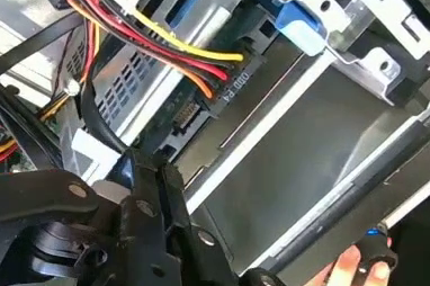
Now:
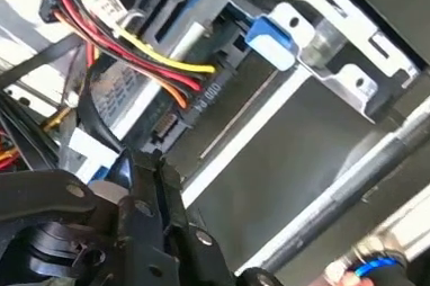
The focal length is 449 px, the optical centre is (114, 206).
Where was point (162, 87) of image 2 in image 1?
[185, 76]
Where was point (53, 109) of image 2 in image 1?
[46, 98]
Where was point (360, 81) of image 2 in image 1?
[384, 64]
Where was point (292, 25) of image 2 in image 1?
[322, 9]
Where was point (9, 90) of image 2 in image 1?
out of view
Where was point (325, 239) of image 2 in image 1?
[346, 223]
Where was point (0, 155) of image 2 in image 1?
out of view
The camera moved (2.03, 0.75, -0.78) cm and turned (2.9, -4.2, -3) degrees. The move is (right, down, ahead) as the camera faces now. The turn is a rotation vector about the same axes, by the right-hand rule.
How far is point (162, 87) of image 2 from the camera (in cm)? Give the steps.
In image 1: (185, 76)
Lens distortion: small
Corrected for the turn = (185, 76) rotated by (-2.9, 4.2, 3) degrees = (224, 103)
Parallax in x = 224 - 162 = 62 px
Pixels from centre = 224 - 114 = 110 px
Depth = (focal length × move right - pixels from centre × move ahead) / parallax = (449 × 2.03 - 110 × (-0.78)) / 62 = (911.47 - (-85.8)) / 62 = 997.27 / 62 = 16.1 cm
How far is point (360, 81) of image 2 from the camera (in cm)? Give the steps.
In image 1: (384, 64)
Lens distortion: small
Corrected for the turn = (384, 64) rotated by (-2.9, 4.2, 3) degrees = (434, 98)
Parallax in x = 434 - 360 = 74 px
Pixels from centre = 434 - 114 = 320 px
Depth = (focal length × move right - pixels from centre × move ahead) / parallax = (449 × 2.03 - 320 × (-0.78)) / 74 = (911.47 - (-249.6)) / 74 = 1161.07 / 74 = 15.7 cm
